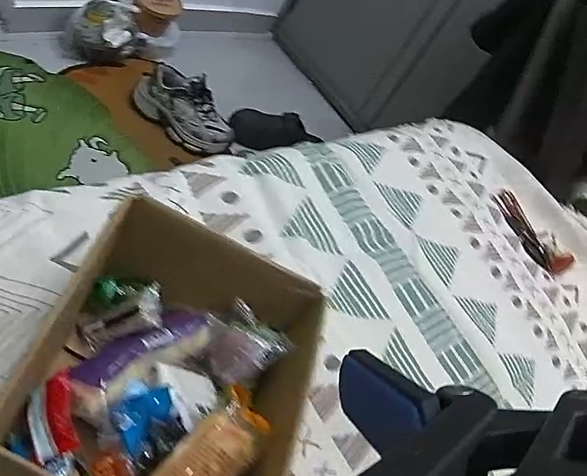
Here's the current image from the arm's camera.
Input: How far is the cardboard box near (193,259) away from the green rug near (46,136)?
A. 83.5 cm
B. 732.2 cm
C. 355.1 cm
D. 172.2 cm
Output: A
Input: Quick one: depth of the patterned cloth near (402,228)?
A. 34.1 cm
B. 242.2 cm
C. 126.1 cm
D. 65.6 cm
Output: D
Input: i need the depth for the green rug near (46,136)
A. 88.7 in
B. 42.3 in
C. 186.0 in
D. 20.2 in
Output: B
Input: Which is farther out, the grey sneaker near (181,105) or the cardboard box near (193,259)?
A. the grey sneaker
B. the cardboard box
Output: A
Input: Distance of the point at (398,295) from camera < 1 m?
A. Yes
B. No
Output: A
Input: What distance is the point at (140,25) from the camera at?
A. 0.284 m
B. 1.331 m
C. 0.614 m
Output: B
